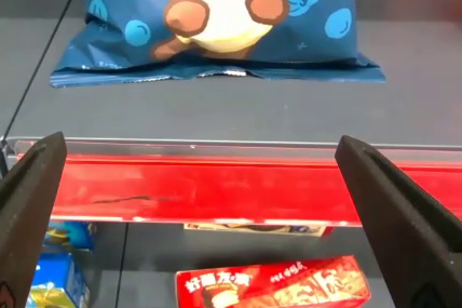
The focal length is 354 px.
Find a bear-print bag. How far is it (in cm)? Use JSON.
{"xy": [213, 16], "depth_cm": 17.7}
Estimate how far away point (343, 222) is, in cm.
20.3
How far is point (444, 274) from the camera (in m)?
0.07
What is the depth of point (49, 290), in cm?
40.6
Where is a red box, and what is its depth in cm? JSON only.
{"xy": [272, 297], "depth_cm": 41.9}
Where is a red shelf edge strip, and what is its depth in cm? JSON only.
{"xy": [180, 184], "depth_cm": 19.6}
